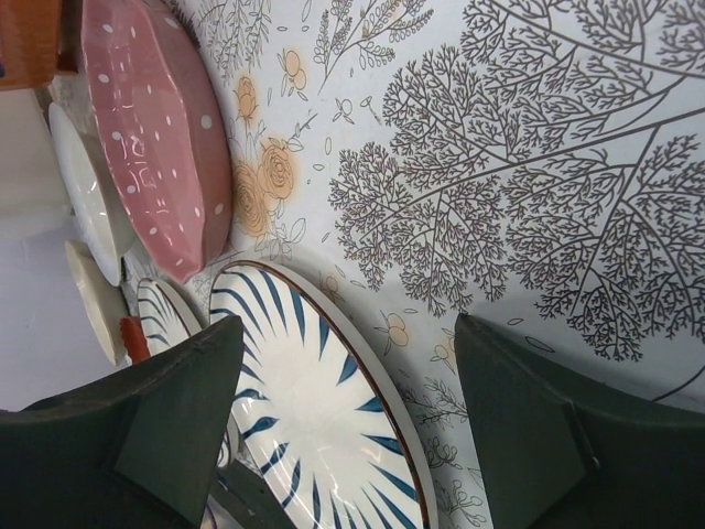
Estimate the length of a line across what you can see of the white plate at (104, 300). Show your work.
Physical size: about 18.7 cm
Opposite edges: (81, 241), (124, 357)
Apparent size = sqrt((124 - 81)^2 + (357 - 241)^2) = 124 px
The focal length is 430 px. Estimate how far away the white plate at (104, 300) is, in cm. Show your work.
Distance from the camera = focal length * physical size / apparent size = 430 * 18.7 / 124 = 64.8 cm
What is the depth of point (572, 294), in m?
0.118
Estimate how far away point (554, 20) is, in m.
0.100
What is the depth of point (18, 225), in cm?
54.5
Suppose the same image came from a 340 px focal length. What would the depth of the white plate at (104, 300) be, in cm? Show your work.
Distance from the camera = focal length * physical size / apparent size = 340 * 18.7 / 124 = 51.3 cm
